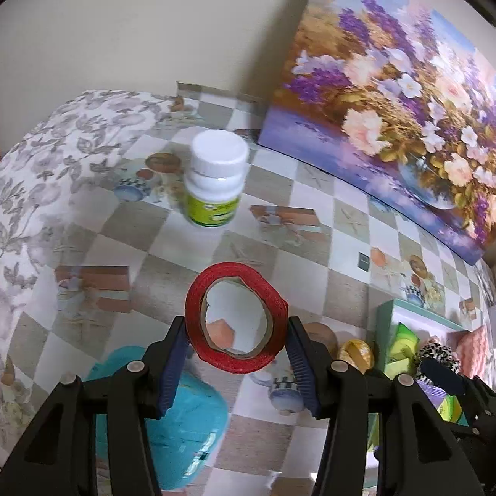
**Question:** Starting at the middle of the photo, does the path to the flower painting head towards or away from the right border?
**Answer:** towards

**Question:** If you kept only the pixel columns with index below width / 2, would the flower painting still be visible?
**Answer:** no

